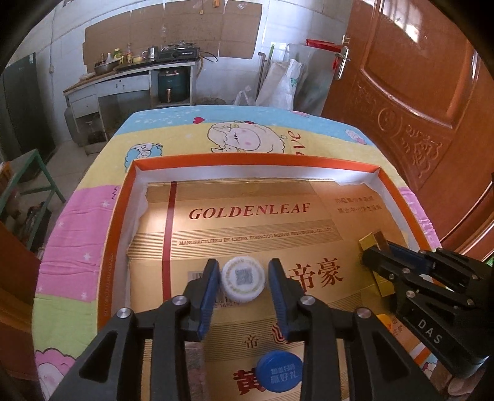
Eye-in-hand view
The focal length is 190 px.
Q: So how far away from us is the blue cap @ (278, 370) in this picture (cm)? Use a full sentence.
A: The depth of the blue cap @ (278, 370) is 8.2 centimeters.
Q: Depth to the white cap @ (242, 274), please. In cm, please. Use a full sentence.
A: The white cap @ (242, 274) sits 11.5 centimeters from the camera.
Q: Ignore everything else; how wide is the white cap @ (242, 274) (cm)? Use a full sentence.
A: The white cap @ (242, 274) measures 2.7 centimeters across.
